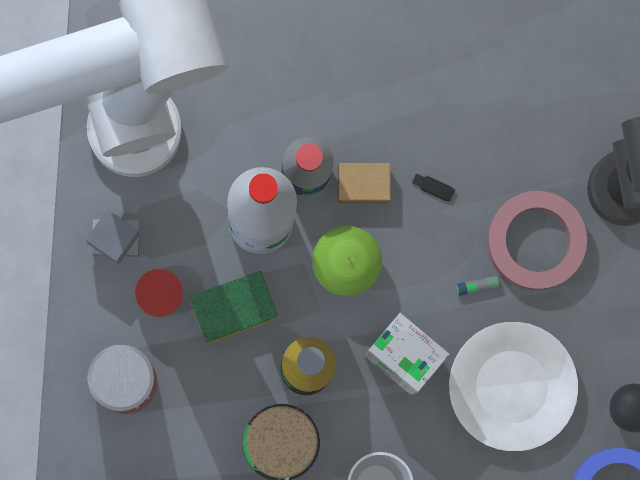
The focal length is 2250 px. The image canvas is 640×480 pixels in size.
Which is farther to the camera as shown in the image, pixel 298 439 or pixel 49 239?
pixel 49 239

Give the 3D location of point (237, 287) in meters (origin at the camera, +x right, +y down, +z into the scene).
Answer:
(-0.095, 0.055, 2.606)

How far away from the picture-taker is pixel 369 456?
2.543m

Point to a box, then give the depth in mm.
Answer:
[406,354], 2537 mm

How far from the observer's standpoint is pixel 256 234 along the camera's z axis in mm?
2456

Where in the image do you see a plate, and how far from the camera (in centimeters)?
[513, 386], 263.2 centimeters

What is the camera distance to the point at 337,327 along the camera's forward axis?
263.6 centimetres

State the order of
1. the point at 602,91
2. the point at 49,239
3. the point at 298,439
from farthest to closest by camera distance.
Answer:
the point at 49,239
the point at 602,91
the point at 298,439

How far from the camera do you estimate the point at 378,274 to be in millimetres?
2598

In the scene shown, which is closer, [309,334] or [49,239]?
[309,334]

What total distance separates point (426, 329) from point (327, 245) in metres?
0.164

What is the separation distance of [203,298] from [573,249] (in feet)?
1.430

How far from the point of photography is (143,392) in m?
2.510

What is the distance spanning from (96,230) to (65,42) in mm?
429

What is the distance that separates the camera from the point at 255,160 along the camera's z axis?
104.52 inches

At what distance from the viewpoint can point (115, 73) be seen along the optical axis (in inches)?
85.54

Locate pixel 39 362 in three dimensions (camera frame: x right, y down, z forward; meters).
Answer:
(-0.430, 0.188, 3.453)

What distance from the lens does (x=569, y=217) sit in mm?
2636

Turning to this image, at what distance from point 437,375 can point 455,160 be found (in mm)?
255
